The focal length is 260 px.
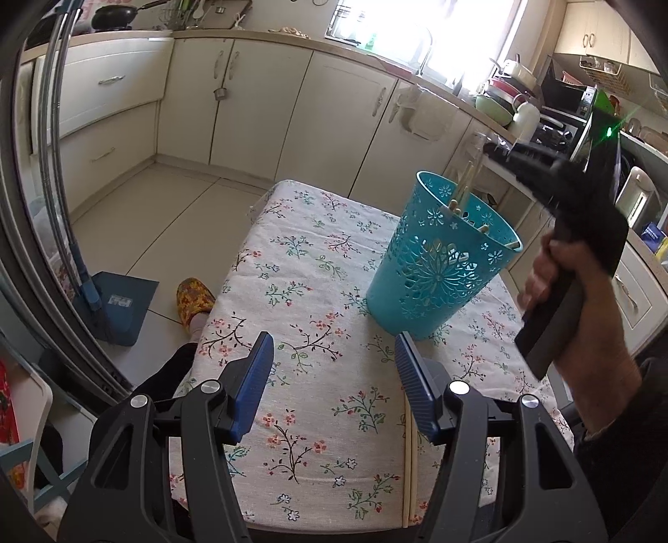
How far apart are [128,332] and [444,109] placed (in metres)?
1.25

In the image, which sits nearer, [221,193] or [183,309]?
[183,309]

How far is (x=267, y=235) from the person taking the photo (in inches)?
12.93

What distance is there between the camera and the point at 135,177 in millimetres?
990

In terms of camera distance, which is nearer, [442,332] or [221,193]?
[442,332]

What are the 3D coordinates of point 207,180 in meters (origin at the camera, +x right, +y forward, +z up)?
(-0.643, 1.155, 0.470)

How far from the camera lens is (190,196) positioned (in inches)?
40.38

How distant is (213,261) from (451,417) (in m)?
0.88

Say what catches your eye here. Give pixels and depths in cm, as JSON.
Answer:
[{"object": "floral-cloth table", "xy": [317, 293], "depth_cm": 29.1}, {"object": "blue dustpan", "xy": [121, 305], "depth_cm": 55.5}, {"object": "turquoise perforated utensil holder", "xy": [439, 259], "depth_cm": 20.7}]

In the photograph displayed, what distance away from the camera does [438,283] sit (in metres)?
0.22

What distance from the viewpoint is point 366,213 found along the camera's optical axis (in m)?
0.47

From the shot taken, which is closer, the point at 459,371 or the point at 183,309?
the point at 459,371

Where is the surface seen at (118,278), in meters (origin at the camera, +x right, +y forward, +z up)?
(-0.684, 0.612, -0.022)

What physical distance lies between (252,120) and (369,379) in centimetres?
116.2

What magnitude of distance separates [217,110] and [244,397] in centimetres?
127.8

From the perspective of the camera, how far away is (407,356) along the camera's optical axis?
0.334 ft

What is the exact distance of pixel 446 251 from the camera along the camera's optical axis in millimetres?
198

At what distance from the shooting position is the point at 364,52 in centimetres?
112.3
